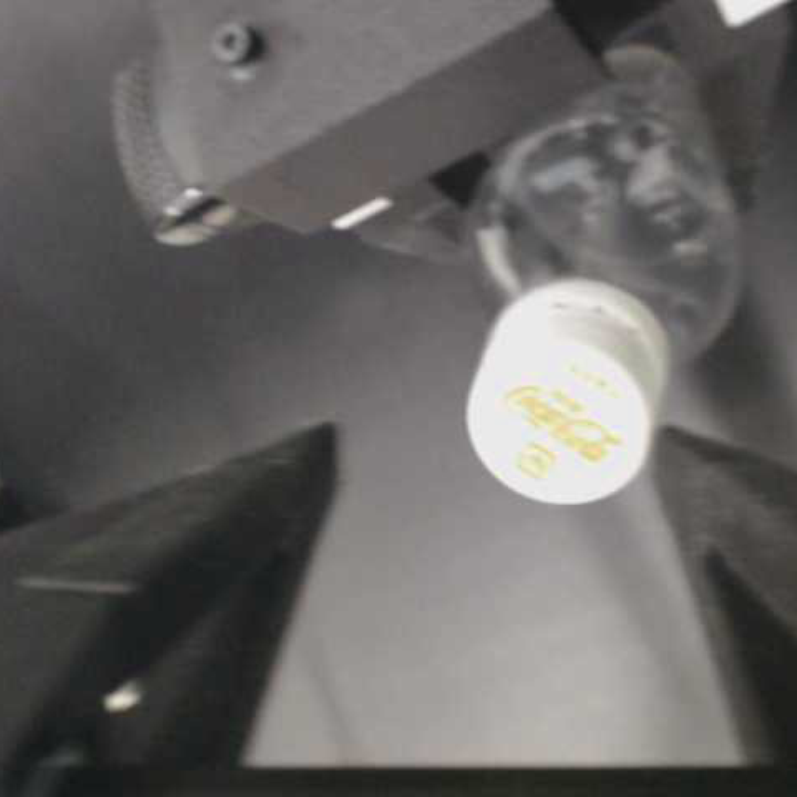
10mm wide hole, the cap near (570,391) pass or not no
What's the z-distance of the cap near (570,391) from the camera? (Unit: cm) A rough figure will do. 17
